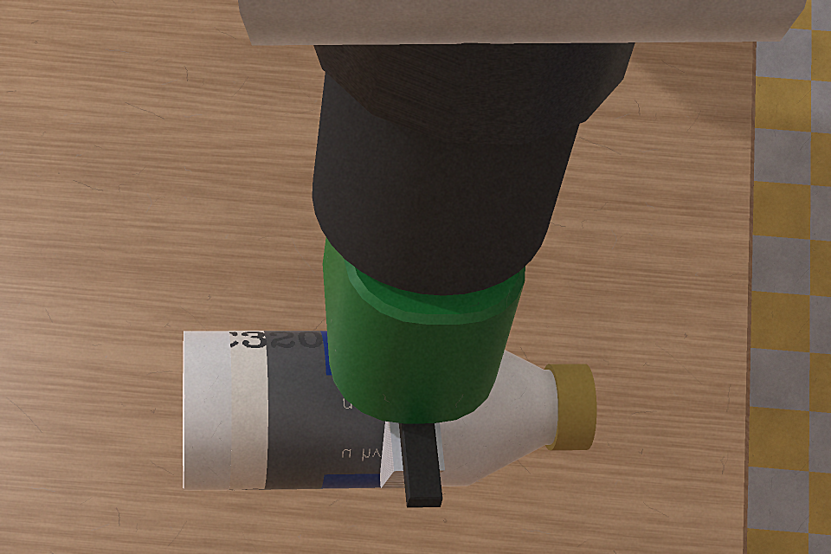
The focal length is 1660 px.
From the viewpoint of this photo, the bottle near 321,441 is 53.8 cm away.
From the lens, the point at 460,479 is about 55.8 cm away.
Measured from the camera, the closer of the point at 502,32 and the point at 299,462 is the point at 502,32.
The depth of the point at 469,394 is 49.2 cm.
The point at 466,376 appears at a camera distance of 48.1 cm.
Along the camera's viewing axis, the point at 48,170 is 73.3 cm out.
